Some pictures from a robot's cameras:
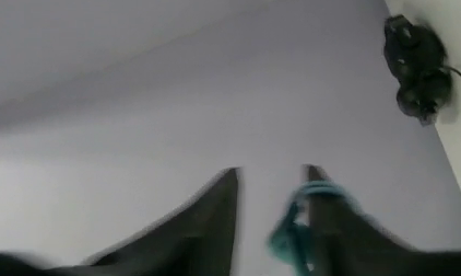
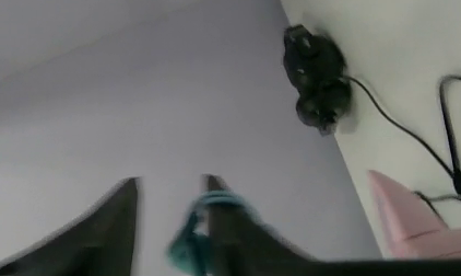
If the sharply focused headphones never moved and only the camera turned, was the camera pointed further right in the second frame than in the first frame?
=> Yes
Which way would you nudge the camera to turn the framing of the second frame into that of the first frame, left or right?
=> Left
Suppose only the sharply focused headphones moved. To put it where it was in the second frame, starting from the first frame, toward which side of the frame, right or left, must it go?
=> Left
